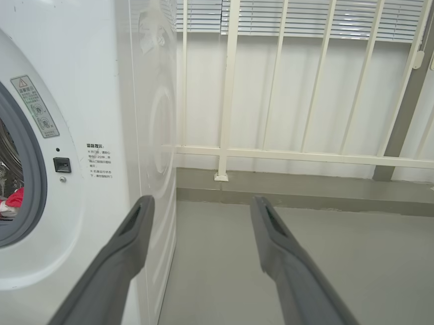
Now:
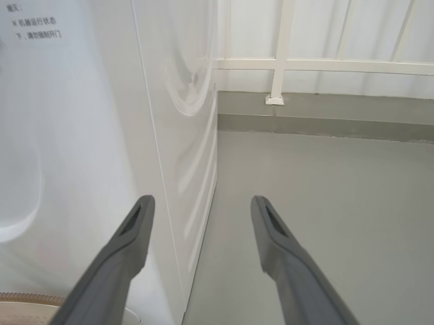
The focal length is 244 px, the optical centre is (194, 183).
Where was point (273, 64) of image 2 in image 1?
[218, 151]
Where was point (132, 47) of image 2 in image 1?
[137, 176]
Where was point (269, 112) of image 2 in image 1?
[216, 187]
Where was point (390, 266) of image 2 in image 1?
hidden
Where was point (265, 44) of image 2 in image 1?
[213, 137]
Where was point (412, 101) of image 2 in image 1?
[322, 179]
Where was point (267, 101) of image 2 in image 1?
[215, 178]
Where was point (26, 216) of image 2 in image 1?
[47, 266]
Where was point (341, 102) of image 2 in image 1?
[272, 180]
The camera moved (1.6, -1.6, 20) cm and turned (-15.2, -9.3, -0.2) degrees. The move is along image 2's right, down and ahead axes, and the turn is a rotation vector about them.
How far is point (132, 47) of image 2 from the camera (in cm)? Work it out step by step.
In image 1: (137, 176)
Lens distortion: small
Without the rotation = (137, 176) rotated by (15.2, 9.3, 0.2) degrees = (176, 110)
Disparity in y = 110 − 47 = 63 px
Pixels from centre = 110 − 183 = -73 px
Depth = (focal length × move down − pixels from centre × move ahead) / disparity = (244 × (-1.6) − (-73) × 20) / 63 = (-390.4 − (-1460)) / 63 = 1069.6 / 63 = 17.0 cm
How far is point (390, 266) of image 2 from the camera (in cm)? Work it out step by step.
In image 1: hidden, so can't triangulate
Estimated depth ≈ 53.4 cm
